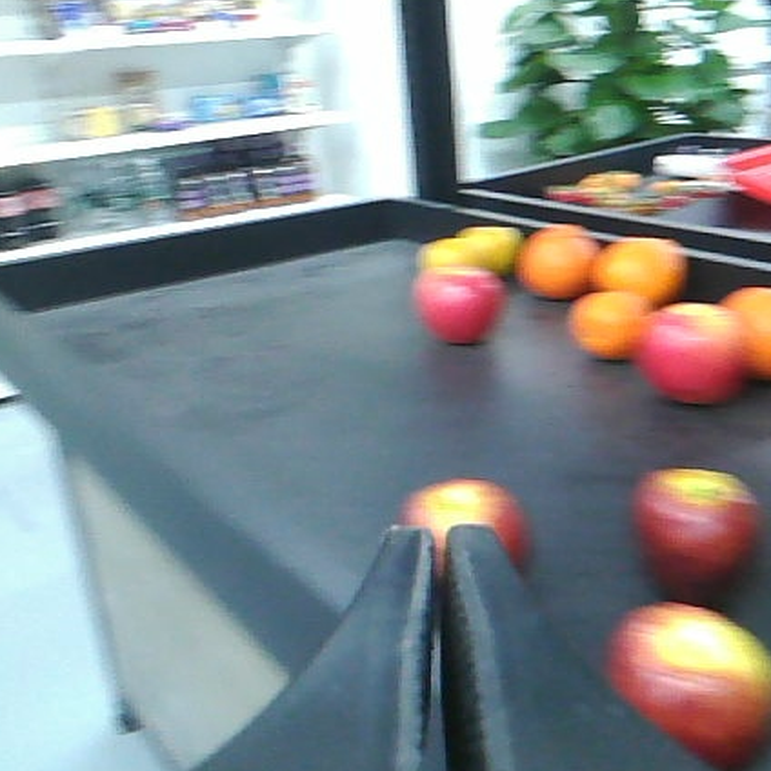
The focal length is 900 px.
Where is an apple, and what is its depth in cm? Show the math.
Position in the image: (693, 351)
Edge pixels: (639, 352), (744, 352)
Apparent size = 744 - 639 = 105 px
Real size: about 9.4 cm
Distance = focal length * real size / apparent size = 900 * 9.4 / 105 = 80.6 cm
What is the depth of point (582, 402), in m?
0.88
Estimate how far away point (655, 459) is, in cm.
75.9
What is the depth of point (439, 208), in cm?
147.4
